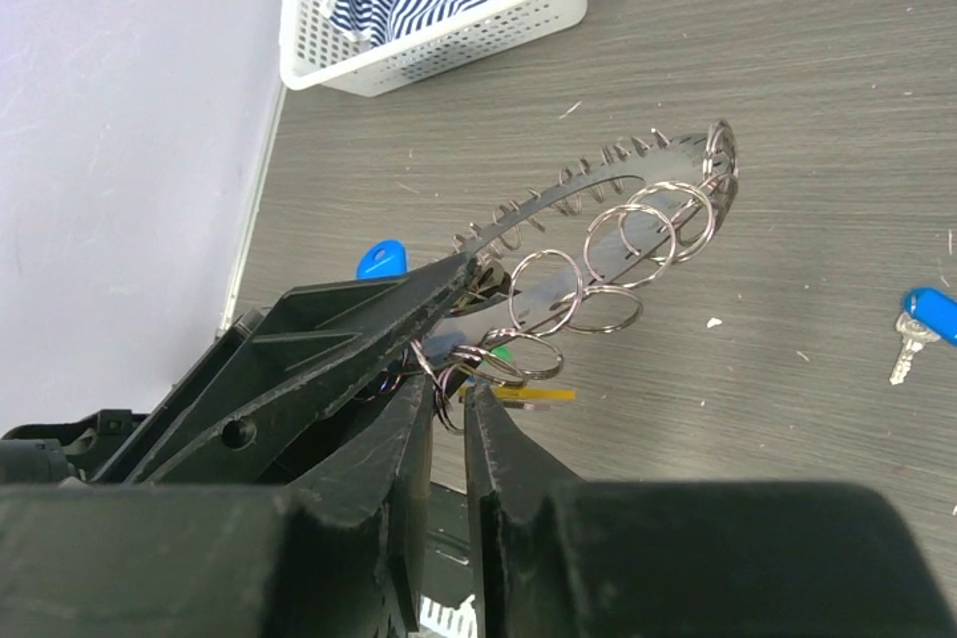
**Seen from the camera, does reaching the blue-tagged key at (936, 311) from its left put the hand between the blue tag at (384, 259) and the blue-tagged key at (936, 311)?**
yes

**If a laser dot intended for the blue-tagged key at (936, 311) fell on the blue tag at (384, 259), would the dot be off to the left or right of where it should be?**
left

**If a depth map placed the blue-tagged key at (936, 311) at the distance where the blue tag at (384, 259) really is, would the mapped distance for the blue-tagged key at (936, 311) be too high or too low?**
too low

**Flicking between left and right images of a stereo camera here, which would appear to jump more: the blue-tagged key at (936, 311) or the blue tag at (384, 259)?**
the blue tag

